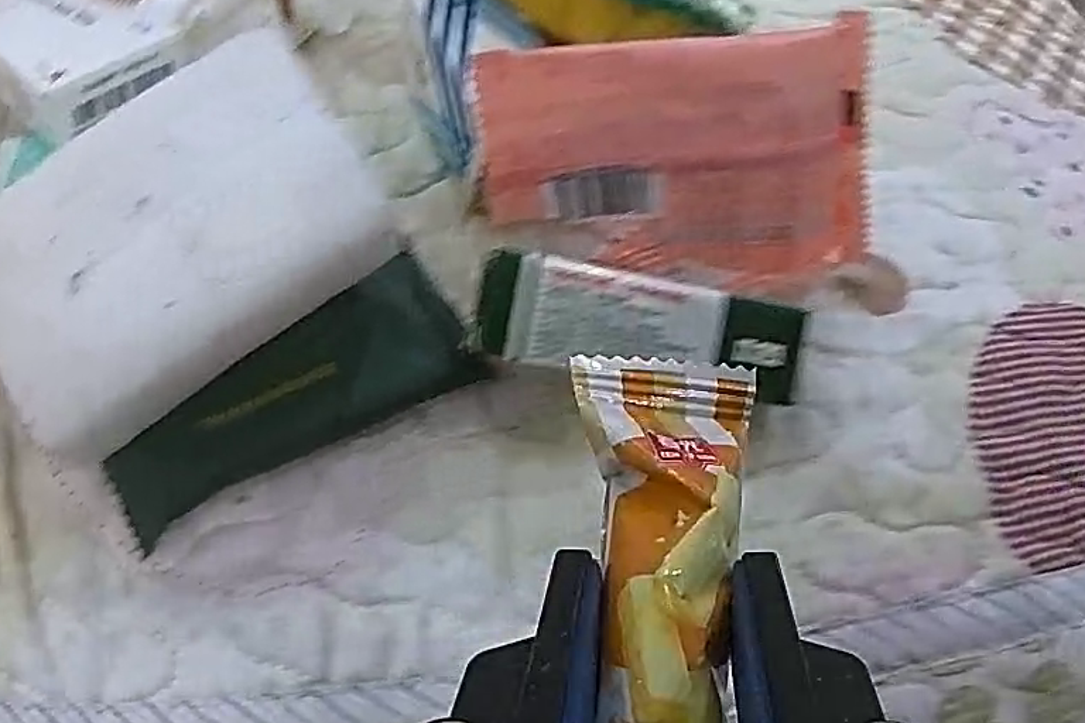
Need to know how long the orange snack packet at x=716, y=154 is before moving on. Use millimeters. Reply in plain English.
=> A ruler laid along the orange snack packet at x=716, y=154 would read about 95 mm.
